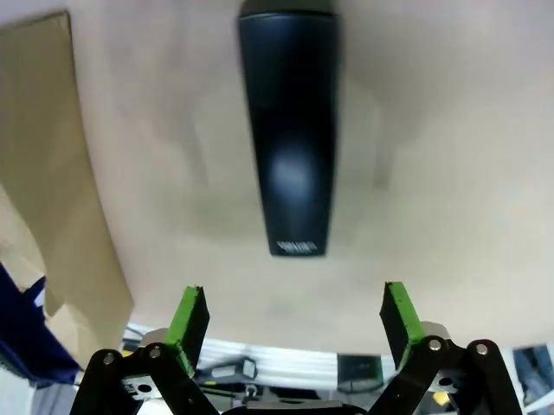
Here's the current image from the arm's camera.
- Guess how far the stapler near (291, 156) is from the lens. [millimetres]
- ~100 millimetres
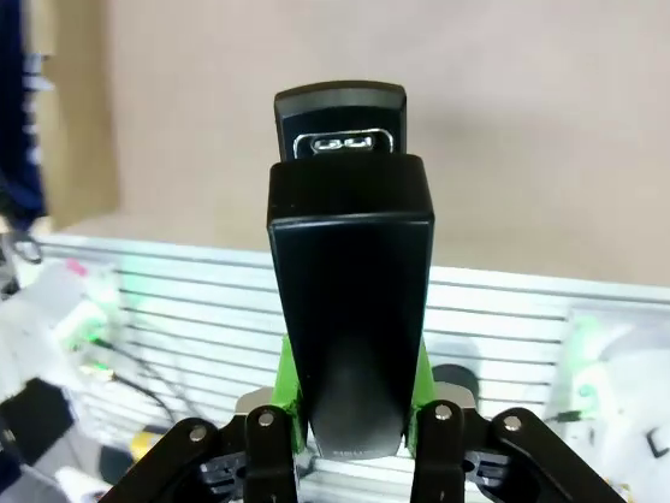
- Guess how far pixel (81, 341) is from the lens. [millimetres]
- ~553 millimetres
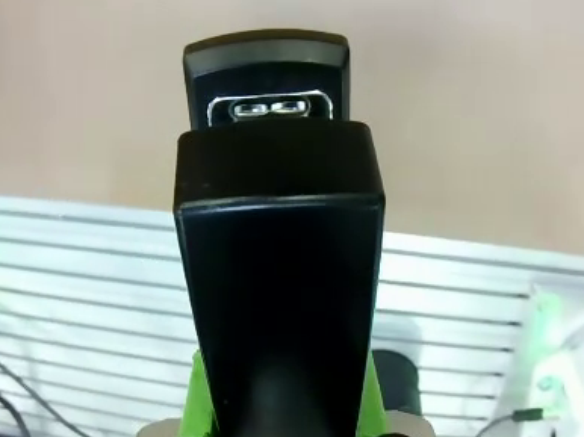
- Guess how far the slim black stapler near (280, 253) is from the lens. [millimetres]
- ~87 millimetres
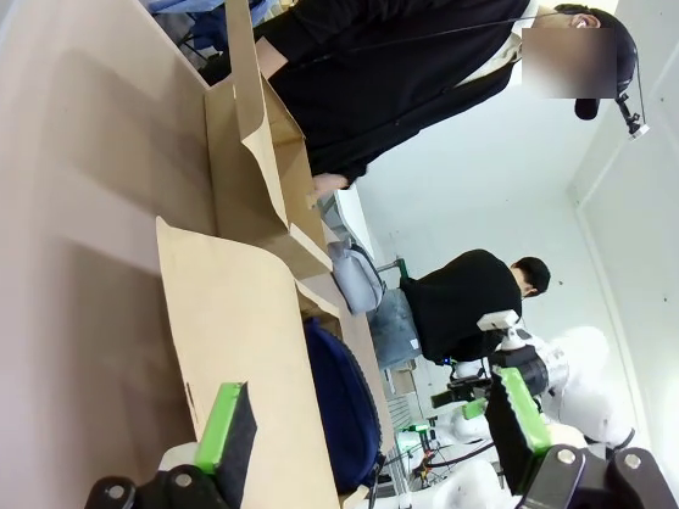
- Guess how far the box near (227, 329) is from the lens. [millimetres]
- ~289 millimetres
